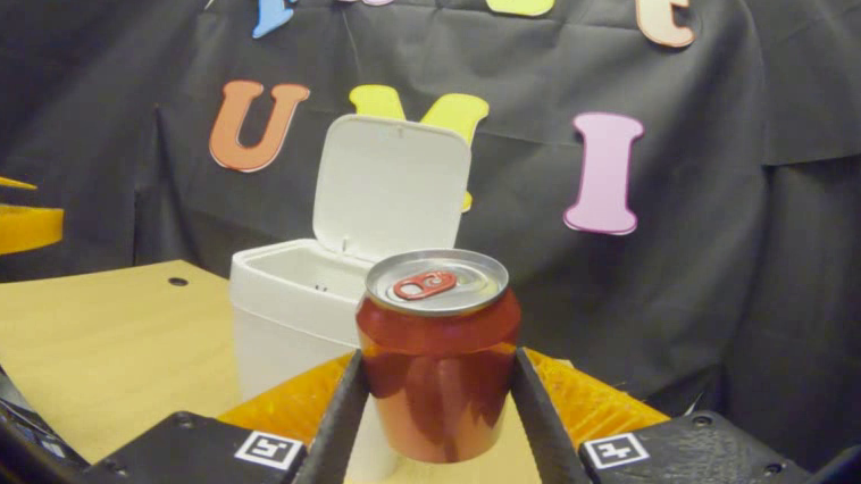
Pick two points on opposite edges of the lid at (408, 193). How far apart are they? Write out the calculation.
Physical size ≈ 19.8 cm
Opposite edges: (318, 179), (463, 202)
Size in pixels = √((463 − 318)² + (202 − 179)²) = 147 px
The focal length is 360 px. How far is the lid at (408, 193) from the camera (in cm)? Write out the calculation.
Distance from the camera = focal length × physical size ÷ size in pixels = 360 × 19.8 ÷ 147 = 48.5 cm
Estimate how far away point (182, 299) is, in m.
0.666
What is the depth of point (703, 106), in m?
0.701
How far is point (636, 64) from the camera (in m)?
0.759
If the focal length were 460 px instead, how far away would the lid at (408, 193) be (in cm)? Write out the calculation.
Distance from the camera = focal length × physical size ÷ size in pixels = 460 × 19.8 ÷ 147 = 62.0 cm
